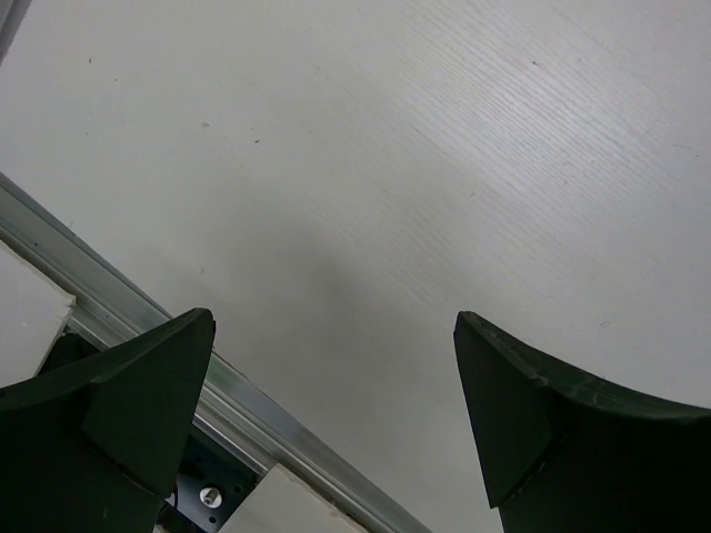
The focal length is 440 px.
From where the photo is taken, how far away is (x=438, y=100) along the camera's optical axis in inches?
10.72

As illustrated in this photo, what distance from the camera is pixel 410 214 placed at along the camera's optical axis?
289 mm

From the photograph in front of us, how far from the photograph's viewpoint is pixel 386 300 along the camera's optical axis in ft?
0.997

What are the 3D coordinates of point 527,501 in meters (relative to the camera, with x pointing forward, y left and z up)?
(0.089, -0.037, -0.048)

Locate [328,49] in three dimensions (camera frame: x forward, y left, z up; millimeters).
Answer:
(277, 12, 142)

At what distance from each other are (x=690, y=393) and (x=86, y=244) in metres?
0.442

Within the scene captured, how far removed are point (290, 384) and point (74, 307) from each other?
185 mm

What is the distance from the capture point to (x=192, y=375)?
0.439 feet

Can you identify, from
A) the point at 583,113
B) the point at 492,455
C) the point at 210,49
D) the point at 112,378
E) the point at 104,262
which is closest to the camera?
the point at 112,378

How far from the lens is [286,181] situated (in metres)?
0.299

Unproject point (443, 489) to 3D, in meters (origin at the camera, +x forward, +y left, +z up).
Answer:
(0.325, -0.073, -0.164)

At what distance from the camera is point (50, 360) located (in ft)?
1.171

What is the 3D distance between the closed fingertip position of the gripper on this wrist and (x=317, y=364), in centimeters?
18.2

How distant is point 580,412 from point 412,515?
1.029ft

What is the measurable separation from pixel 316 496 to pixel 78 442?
303mm

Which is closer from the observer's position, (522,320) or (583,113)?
(583,113)

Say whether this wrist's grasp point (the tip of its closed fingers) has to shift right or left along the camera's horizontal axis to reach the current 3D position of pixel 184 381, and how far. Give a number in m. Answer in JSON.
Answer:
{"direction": "left", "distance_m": 0.042}

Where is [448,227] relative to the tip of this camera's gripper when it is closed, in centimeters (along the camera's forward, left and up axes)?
(13.8, -7.2, 4.5)

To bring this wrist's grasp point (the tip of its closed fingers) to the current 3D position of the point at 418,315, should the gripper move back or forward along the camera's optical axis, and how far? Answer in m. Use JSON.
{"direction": "forward", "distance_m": 0.153}

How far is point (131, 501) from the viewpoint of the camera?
0.097 meters

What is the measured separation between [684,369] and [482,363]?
0.806ft

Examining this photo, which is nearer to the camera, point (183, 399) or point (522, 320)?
point (183, 399)

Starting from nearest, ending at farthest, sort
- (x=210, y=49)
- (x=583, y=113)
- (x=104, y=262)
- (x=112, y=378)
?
(x=112, y=378), (x=583, y=113), (x=210, y=49), (x=104, y=262)

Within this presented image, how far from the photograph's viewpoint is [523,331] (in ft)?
0.958

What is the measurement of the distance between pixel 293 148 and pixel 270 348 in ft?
0.477

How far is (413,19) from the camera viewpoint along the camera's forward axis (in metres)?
0.265

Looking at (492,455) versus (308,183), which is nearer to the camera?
(492,455)
